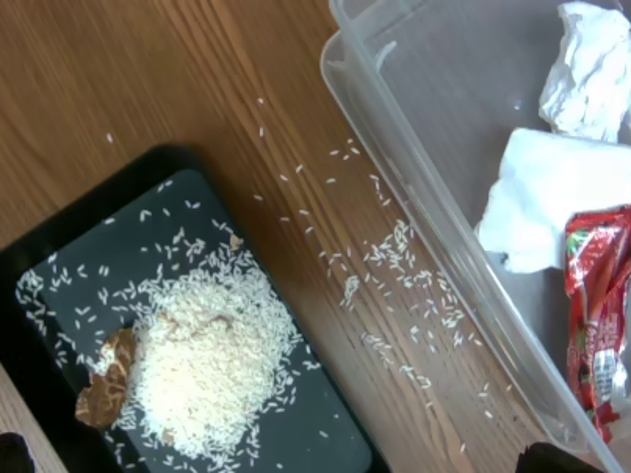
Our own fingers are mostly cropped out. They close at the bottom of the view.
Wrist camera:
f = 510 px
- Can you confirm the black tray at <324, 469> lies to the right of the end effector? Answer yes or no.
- yes
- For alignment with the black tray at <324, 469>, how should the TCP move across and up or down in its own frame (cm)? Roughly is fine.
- right: 3 centimetres; down: 20 centimetres
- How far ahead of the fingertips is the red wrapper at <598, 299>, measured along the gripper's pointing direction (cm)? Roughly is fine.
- 19 centimetres
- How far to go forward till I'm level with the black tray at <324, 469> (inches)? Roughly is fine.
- 8 inches
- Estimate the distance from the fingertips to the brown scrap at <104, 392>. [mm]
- 282 millimetres
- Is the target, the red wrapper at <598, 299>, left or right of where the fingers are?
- right
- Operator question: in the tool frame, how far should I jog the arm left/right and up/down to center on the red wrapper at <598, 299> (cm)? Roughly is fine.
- right: 19 centimetres; down: 7 centimetres
